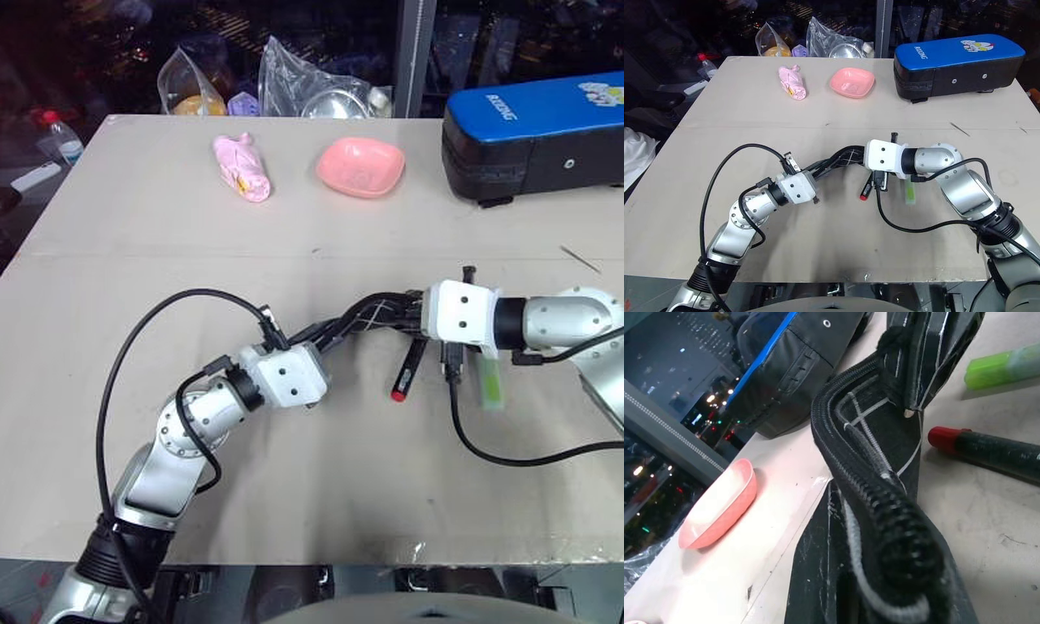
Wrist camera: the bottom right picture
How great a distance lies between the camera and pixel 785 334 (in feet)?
1.356

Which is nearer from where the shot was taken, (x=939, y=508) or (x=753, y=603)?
(x=939, y=508)

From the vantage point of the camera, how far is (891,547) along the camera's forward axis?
0.063 meters

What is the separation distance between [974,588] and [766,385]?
1.223 ft

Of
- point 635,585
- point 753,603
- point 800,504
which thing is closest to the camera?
point 753,603

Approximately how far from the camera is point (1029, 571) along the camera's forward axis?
0.121 m

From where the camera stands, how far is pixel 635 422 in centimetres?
75.3

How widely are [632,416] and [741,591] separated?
27.31 inches

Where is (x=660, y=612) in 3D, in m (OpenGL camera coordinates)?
(-0.219, -0.185, -0.366)

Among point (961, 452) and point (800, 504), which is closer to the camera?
point (961, 452)

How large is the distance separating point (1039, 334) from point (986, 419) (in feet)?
0.295

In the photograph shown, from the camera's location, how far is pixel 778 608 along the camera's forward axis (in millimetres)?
219

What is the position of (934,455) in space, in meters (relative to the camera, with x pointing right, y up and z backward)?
(0.075, 0.009, -0.210)

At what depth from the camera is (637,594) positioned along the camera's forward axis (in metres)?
0.479

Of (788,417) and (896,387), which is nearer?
(896,387)

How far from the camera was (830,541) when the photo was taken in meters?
0.066

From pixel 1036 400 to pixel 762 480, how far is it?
356 millimetres

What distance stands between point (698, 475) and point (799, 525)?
71.4 cm

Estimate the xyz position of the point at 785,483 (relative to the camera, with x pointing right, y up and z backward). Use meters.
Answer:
(-0.060, -0.021, -0.372)

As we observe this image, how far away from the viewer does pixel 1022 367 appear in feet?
0.655

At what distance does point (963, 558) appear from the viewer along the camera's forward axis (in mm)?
144

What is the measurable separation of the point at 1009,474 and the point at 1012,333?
0.158 meters

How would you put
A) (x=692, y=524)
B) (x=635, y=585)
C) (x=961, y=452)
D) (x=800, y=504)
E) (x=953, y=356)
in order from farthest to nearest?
(x=635, y=585), (x=692, y=524), (x=800, y=504), (x=961, y=452), (x=953, y=356)
